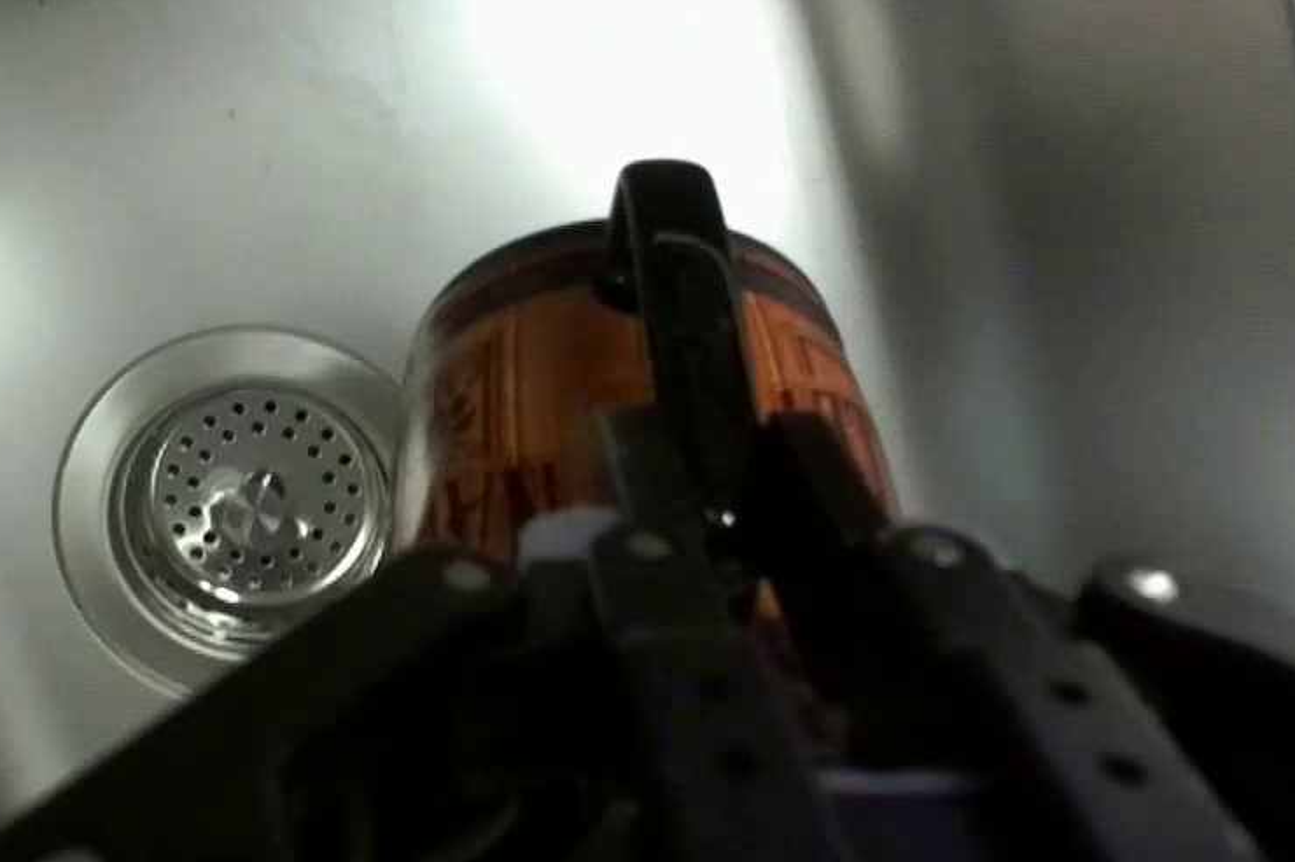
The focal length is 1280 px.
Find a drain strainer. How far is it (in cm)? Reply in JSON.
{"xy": [233, 437], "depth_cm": 36.7}
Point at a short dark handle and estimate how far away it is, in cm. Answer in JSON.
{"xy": [669, 266], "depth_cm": 17.5}
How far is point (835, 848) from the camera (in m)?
0.078
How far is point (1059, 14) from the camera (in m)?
0.333
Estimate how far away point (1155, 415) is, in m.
0.352
